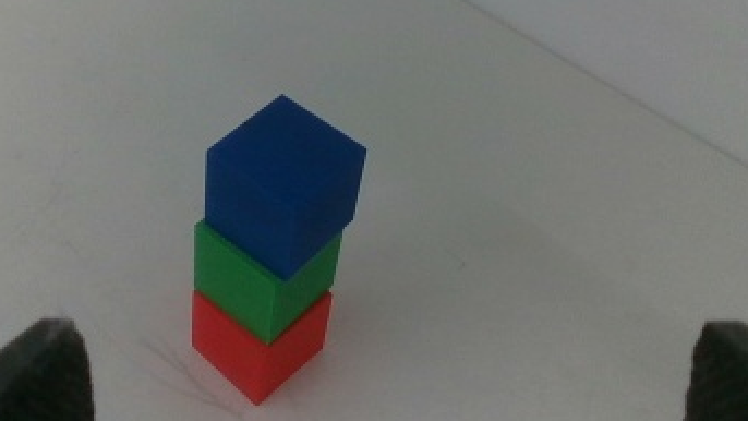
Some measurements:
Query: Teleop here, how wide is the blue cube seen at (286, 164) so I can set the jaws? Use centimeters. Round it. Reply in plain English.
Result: The estimated width of the blue cube seen at (286, 164) is 7 centimetres.
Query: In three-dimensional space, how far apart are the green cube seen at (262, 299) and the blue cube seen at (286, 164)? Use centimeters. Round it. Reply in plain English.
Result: The real-world distance between the green cube seen at (262, 299) and the blue cube seen at (286, 164) is approximately 7 centimetres.
